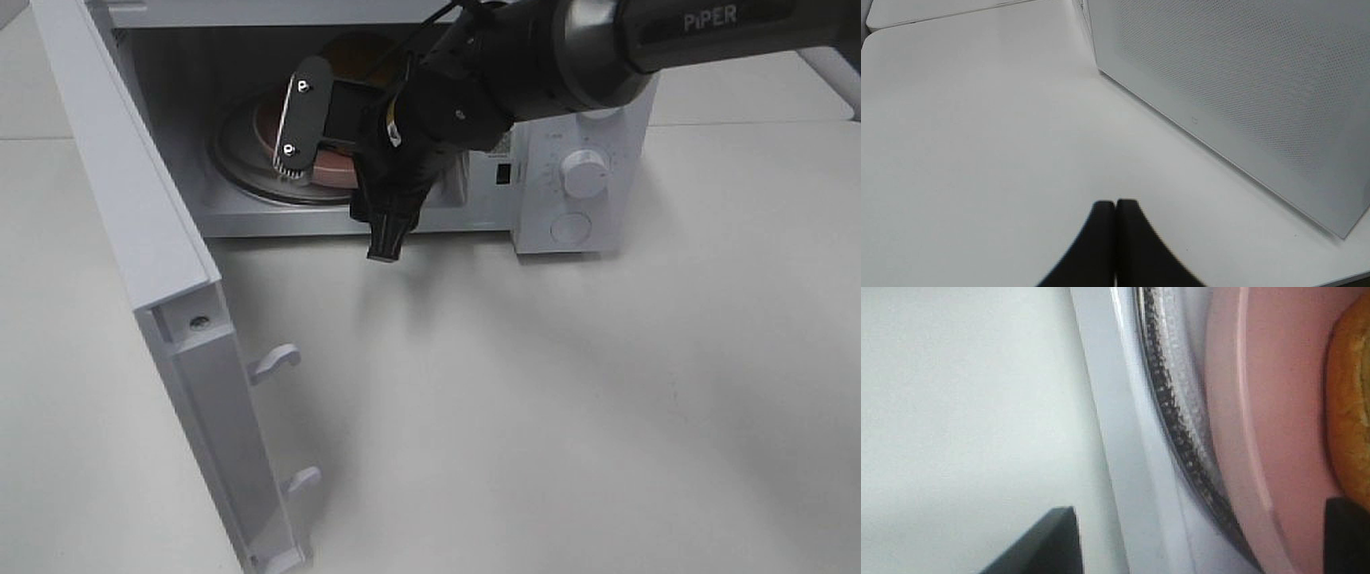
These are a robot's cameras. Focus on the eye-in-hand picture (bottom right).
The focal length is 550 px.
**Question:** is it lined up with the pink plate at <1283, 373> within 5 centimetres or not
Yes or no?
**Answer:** yes

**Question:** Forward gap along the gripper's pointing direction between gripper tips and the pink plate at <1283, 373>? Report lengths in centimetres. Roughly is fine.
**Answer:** About 9 centimetres along the axis.

